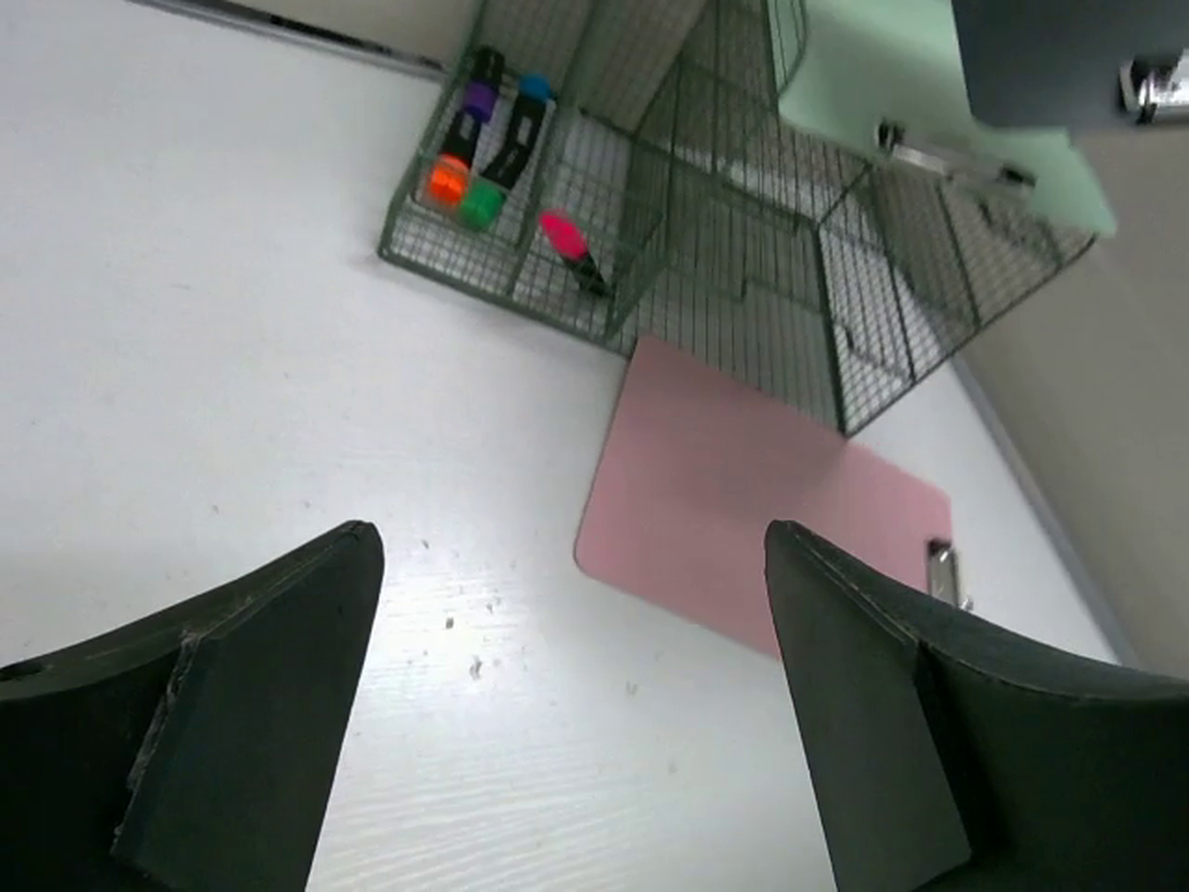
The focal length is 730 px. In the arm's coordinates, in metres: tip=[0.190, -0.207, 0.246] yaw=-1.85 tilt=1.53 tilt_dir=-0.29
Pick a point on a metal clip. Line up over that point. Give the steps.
Metal clip: pixel (1154, 84)
Spot straight below the gripper: (369, 785)
Error right in the picture ≈ 0.214 m
Error up in the picture ≈ 0.215 m
Picture right, in the arm's axes = (cos(yaw), sin(yaw)) = (cos(-1.85), sin(-1.85)) = (-0.276, -0.961)
Picture up, in the arm's axes = (-sin(yaw), cos(yaw)) = (0.961, -0.276)
Move = error right × picture right + error up × picture up = 0.214 × (-0.276, -0.961) + 0.215 × (0.961, -0.276) = (0.148, -0.265) m
New position = tip + move = (0.190, -0.207) + (0.148, -0.265) = (0.338, -0.472) m
Length of the move = √(0.148² + (-0.265)²) = 0.304 m
Lined up to begin with (within 0.02 m)? 0.304 ≥ 0.02, so no
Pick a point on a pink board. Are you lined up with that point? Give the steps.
Pink board: pixel (708, 459)
Spot straight below the gripper: (369, 785)
Error right in the picture ≈ 0.198 m
Error up in the picture ≈ 0.239 m
Picture right, in the arm's axes = (cos(yaw), sin(yaw)) = (cos(-1.85), sin(-1.85)) = (-0.276, -0.961)
Picture up, in the arm's axes = (-sin(yaw), cos(yaw)) = (0.961, -0.276)
Move = error right × picture right + error up × picture up = 0.198 × (-0.276, -0.961) + 0.239 × (0.961, -0.276) = (0.175, -0.256) m
New position = tip + move = (0.190, -0.207) + (0.175, -0.256) = (0.365, -0.463) m
Length of the move = √(0.175² + (-0.256)²) = 0.310 m
Lined up (within 0.02 m)? 0.310 ≥ 0.02, so no
